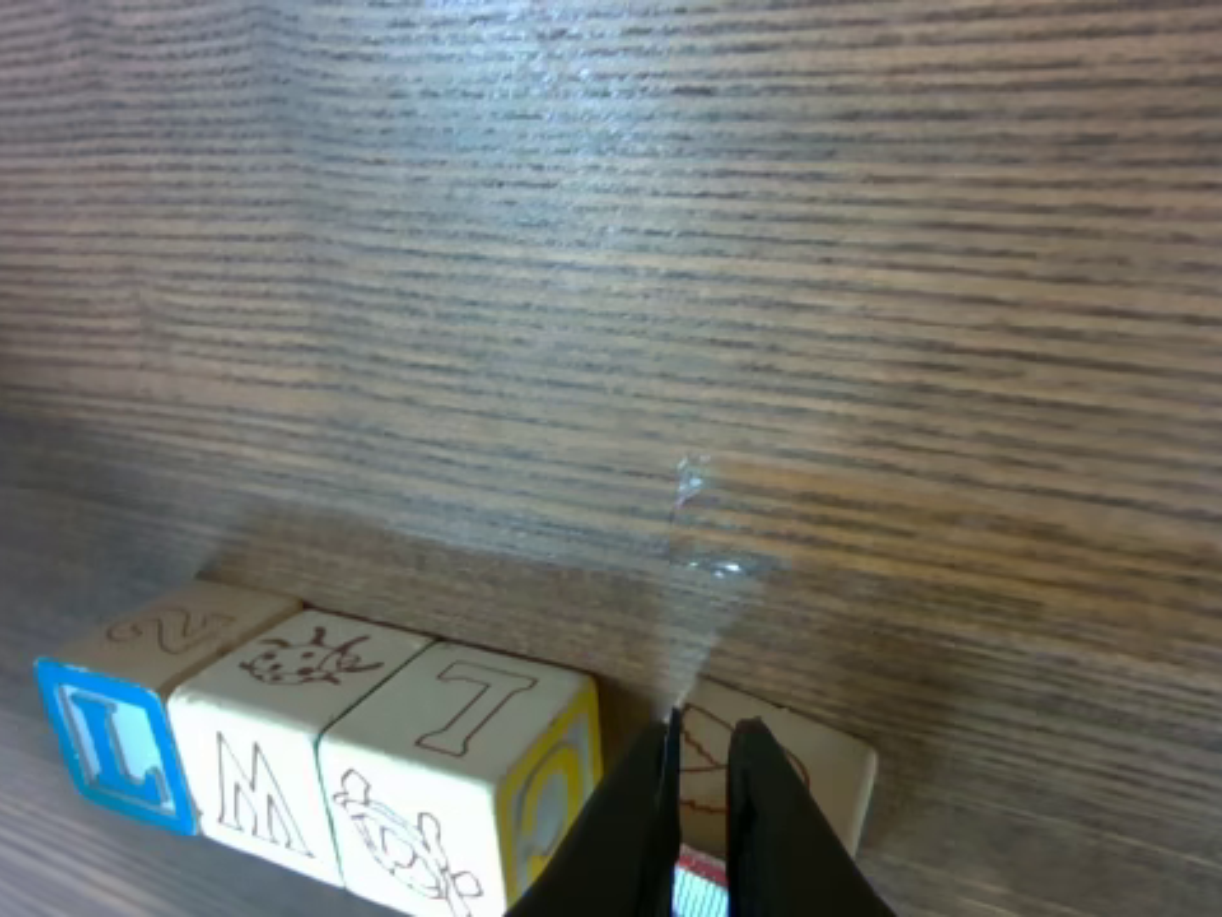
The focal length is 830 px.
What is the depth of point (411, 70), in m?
0.109
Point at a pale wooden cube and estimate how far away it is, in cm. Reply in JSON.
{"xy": [255, 709], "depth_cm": 12.1}
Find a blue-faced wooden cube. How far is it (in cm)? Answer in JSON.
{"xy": [108, 683], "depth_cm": 12.8}
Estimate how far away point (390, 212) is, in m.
0.117
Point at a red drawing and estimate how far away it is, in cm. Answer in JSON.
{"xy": [182, 625], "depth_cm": 14.3}
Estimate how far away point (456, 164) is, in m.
0.111
